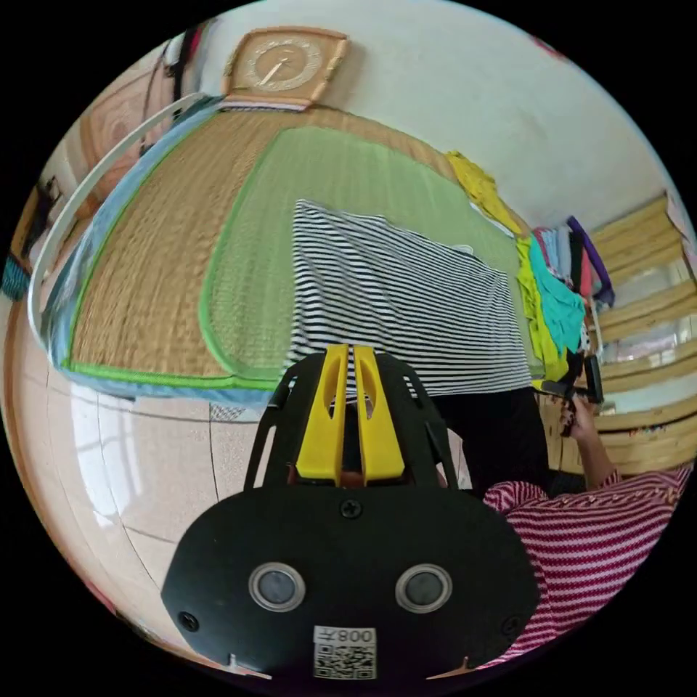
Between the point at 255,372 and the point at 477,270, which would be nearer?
the point at 255,372

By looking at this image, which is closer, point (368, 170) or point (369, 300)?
point (369, 300)

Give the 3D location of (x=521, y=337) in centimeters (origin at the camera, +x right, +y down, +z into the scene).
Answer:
(67.9, -6.6, 64.9)

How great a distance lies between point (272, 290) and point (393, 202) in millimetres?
502

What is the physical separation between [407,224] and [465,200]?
24.07 inches

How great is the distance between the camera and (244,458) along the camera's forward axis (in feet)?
2.999

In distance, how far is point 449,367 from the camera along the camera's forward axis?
17.71 inches

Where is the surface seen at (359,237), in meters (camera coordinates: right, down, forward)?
(0.016, -0.277, 0.435)

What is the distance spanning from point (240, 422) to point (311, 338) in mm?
890

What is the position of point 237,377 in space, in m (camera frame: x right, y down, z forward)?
(-0.189, 0.037, 0.299)

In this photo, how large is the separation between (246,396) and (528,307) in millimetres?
1146

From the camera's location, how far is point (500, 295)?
646 mm

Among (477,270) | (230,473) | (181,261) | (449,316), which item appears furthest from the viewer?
(230,473)

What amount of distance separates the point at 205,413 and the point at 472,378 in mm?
1206

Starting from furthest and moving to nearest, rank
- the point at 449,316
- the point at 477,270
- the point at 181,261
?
the point at 477,270
the point at 449,316
the point at 181,261

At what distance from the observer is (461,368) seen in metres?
0.466

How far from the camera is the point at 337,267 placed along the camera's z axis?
0.397 metres

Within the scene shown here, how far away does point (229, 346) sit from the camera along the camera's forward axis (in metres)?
0.302

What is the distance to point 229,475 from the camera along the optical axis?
872 millimetres

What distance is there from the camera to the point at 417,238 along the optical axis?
52.5 centimetres

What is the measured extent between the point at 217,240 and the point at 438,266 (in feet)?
1.858

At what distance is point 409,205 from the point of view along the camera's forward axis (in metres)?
0.569
